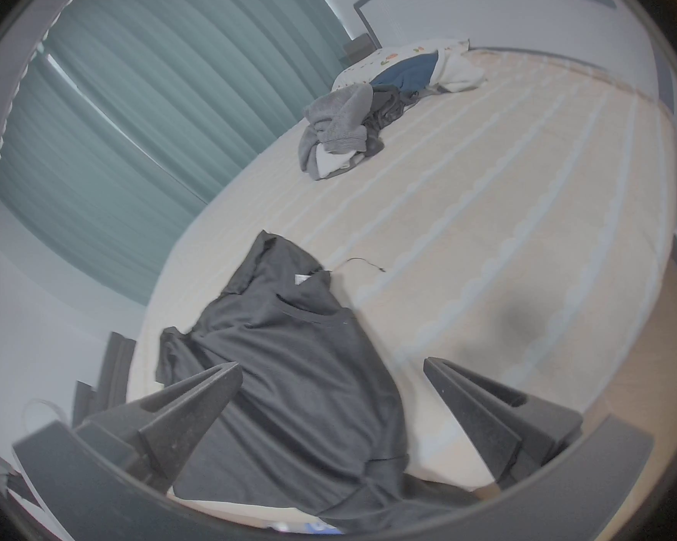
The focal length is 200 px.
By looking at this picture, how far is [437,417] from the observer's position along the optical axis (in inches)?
5.05

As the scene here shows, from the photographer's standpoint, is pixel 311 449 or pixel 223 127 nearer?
pixel 311 449

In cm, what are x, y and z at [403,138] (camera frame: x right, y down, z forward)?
(12.9, -25.6, 33.5)

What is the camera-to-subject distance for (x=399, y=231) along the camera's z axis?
0.236 metres

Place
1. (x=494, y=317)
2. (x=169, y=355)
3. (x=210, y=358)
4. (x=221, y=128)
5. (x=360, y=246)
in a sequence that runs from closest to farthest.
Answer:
(x=494, y=317)
(x=360, y=246)
(x=210, y=358)
(x=169, y=355)
(x=221, y=128)

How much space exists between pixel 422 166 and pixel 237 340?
38.5cm

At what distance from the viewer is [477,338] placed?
0.466ft

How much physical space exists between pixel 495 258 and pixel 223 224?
77.6 centimetres

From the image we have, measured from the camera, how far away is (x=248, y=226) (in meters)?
0.493

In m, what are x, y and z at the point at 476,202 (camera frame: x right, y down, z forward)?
(0.160, -0.077, 0.197)

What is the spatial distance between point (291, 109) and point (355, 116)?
4.145 feet

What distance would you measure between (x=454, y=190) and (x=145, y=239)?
7.301 ft

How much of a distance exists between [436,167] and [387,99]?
0.258 m

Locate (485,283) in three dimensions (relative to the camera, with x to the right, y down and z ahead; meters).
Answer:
(0.133, 0.013, 0.158)

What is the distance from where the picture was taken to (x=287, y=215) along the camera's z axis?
40.5 cm

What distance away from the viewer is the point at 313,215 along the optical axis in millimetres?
349

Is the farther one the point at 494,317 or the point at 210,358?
the point at 210,358

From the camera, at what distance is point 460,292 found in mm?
168

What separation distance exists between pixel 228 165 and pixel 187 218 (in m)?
0.596

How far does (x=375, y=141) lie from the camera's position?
33.9 cm

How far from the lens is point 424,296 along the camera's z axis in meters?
0.184

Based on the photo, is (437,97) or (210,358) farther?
(437,97)

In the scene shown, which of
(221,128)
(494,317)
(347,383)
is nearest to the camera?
(494,317)
